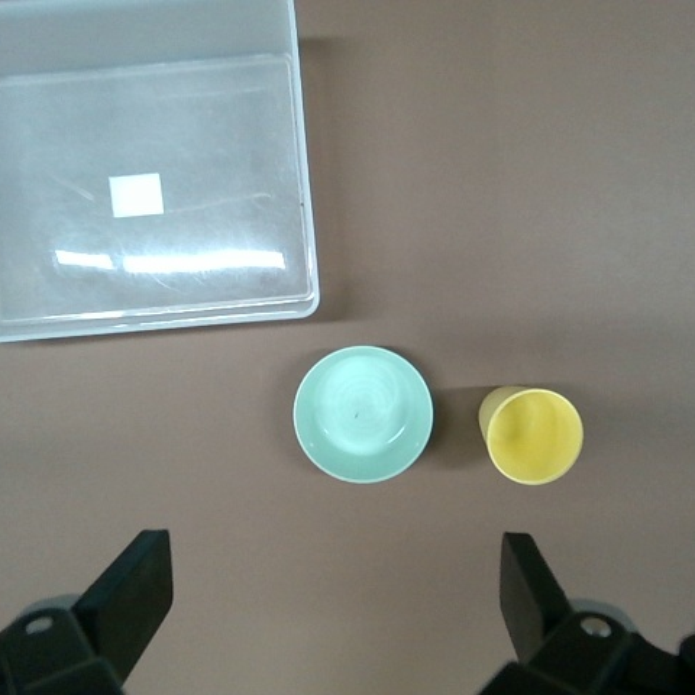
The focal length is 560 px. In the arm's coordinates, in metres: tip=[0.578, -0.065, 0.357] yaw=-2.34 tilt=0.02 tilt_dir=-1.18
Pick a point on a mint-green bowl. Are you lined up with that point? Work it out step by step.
Mint-green bowl: pixel (364, 409)
Going straight down, the gripper lands at: (357, 395)
Offset right in the image ≈ 0.007 m
Offset up in the image ≈ -0.013 m
Image right, in the arm's axes = (cos(yaw), sin(yaw)) = (cos(-2.34), sin(-2.34)) = (-0.696, -0.718)
Image up, in the arm's axes = (-sin(yaw), cos(yaw)) = (0.718, -0.696)
Move = offset right × image right + offset up × image up = 0.007 × (-0.696, -0.718) + (-0.013) × (0.718, -0.696) = (-0.014, 0.004) m
New position = tip + move = (0.578, -0.065) + (-0.014, 0.004) = (0.564, -0.061) m
Distance to move = √((-0.014)² + 0.004²) = 0.015 m
Lined up (within 0.02 m)? 0.015 < 0.02, so yes
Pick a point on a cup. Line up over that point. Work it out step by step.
Cup: pixel (532, 427)
Going straight down, the gripper lands at: (357, 395)
Offset right in the image ≈ 0.161 m
Offset up in the image ≈ -0.032 m
Image right, in the arm's axes = (cos(yaw), sin(yaw)) = (cos(-2.34), sin(-2.34)) = (-0.696, -0.718)
Image up, in the arm's axes = (-sin(yaw), cos(yaw)) = (0.718, -0.696)
Move = offset right × image right + offset up × image up = 0.161 × (-0.696, -0.718) + (-0.032) × (0.718, -0.696) = (-0.135, -0.093) m
New position = tip + move = (0.578, -0.065) + (-0.135, -0.093) = (0.443, -0.158) m
Distance to move = √((-0.135)² + (-0.093)²) = 0.164 m
Lined up before moving (within 0.02 m)? 0.164 ≥ 0.02, so no
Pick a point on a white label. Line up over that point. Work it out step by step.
White label: pixel (136, 194)
Going straight down, the gripper lands at: (357, 395)
Offset right in the image ≈ -0.194 m
Offset up in the image ≈ 0.186 m
Image right, in the arm's axes = (cos(yaw), sin(yaw)) = (cos(-2.34), sin(-2.34)) = (-0.696, -0.718)
Image up, in the arm's axes = (-sin(yaw), cos(yaw)) = (0.718, -0.696)
Move = offset right × image right + offset up × image up = -0.194 × (-0.696, -0.718) + 0.186 × (0.718, -0.696) = (0.269, 0.010) m
New position = tip + move = (0.578, -0.065) + (0.269, 0.010) = (0.847, -0.055) m
Distance to move = √(0.269² + 0.010²) = 0.269 m
Lined up before moving (within 0.02 m)? 0.269 ≥ 0.02, so no
